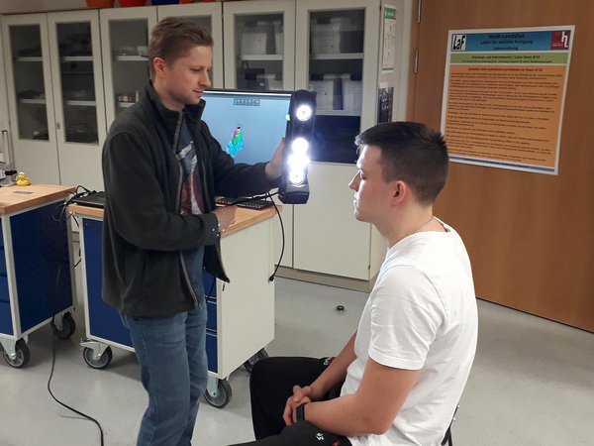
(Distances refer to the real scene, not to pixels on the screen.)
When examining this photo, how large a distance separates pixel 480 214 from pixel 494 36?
97 cm

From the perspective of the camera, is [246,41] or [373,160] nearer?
[373,160]

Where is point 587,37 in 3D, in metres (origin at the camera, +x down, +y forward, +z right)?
(-0.89, 2.66, 1.40)

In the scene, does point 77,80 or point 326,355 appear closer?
point 326,355

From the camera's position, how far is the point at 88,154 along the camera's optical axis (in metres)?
4.09

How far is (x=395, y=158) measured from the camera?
1.16m

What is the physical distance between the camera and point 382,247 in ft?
11.8

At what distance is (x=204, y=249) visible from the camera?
1.63 meters

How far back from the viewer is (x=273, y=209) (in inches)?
90.2

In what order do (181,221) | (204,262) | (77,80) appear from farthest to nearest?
(77,80) > (204,262) > (181,221)

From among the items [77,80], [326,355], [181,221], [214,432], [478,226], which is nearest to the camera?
[181,221]

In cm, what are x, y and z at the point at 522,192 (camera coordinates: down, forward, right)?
(-16, 301, 122)

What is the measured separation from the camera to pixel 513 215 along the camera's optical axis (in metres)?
3.06

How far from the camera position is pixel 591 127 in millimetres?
2725

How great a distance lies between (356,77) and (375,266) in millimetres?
1154

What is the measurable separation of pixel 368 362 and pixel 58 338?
2135 millimetres

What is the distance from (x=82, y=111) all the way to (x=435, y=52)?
2.62 m

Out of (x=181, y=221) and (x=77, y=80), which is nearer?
(x=181, y=221)

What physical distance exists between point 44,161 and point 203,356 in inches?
126

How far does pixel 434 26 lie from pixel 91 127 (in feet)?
8.47

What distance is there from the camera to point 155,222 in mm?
1324

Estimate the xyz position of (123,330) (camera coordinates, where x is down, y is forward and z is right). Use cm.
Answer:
(45, 232, -73)

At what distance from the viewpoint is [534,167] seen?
9.64ft
